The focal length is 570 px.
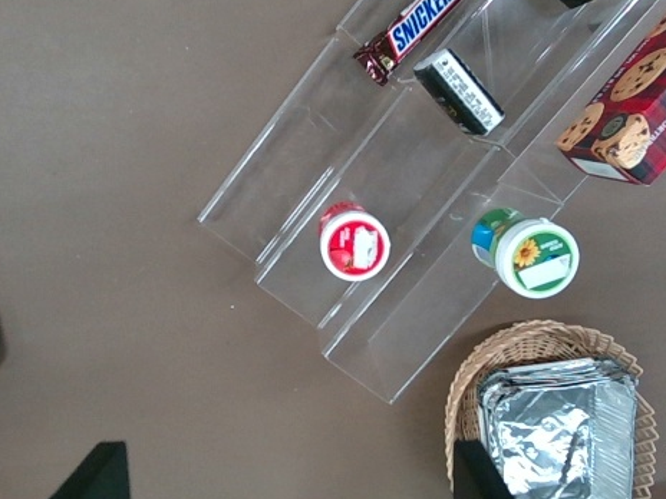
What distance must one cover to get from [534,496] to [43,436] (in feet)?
1.79

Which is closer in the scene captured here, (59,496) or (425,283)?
(59,496)

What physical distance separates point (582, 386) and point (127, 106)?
1.766 ft

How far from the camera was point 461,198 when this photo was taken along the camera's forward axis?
55.1cm

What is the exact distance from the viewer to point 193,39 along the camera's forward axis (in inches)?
21.41

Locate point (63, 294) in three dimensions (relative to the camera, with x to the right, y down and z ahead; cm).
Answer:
(-28.0, 4.7, 59.3)

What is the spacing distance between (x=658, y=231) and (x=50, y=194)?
0.63m

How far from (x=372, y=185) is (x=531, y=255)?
23.8cm

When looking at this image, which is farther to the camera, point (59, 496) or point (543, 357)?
point (543, 357)

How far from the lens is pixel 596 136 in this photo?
392mm

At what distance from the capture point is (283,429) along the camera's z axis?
25.22 inches

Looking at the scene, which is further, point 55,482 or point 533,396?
point 55,482

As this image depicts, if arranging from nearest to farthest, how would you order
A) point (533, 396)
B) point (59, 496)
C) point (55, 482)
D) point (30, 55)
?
1. point (59, 496)
2. point (30, 55)
3. point (533, 396)
4. point (55, 482)

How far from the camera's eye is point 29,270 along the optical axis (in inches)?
23.03

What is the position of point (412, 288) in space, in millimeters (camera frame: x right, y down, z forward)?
(82, 41, 588)

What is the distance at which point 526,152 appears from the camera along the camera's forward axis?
49.1 cm

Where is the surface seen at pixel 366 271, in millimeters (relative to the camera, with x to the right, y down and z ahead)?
(24, 16, 404)

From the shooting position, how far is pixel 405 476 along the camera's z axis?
663mm

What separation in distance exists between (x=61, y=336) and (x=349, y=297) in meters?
0.31

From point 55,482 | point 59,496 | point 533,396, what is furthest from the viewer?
point 55,482

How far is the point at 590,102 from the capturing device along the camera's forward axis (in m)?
0.45

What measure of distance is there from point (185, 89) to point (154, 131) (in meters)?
0.05

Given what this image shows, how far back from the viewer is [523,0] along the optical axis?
0.55 m
